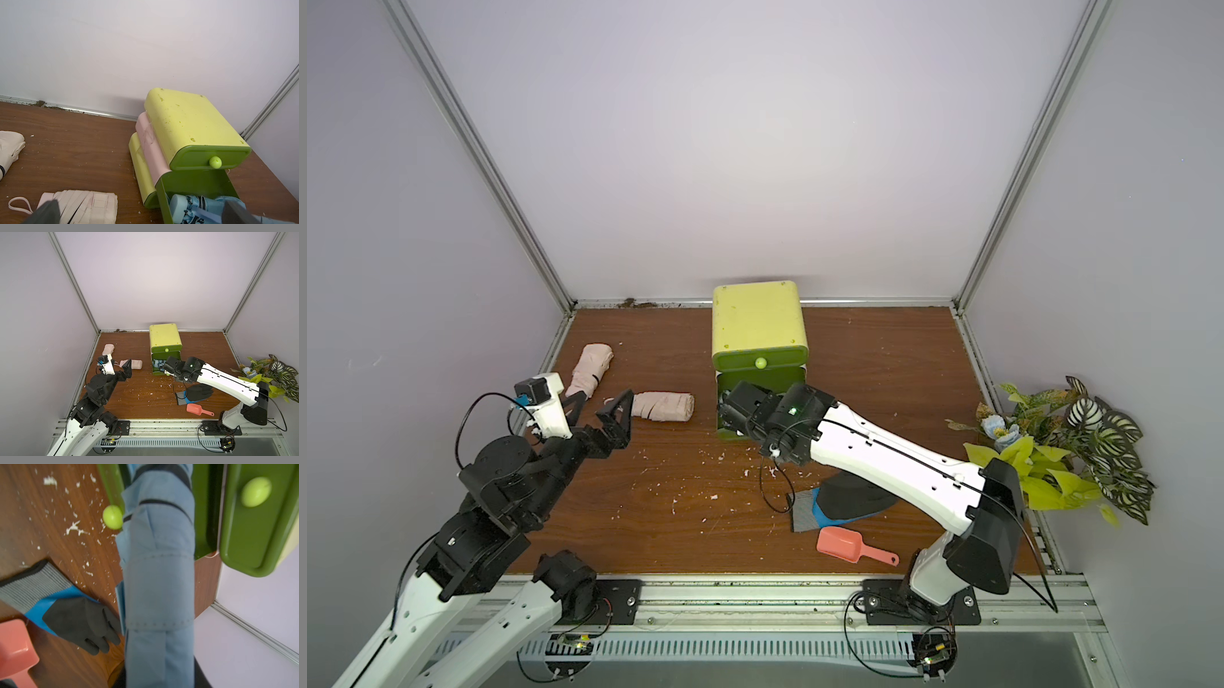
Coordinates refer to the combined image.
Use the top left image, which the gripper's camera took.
[request] How close are the fingertips to the top drawer @ (208, 156), distance-wise (inches)? Answer in JSON.
[reply] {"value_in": 11.2}
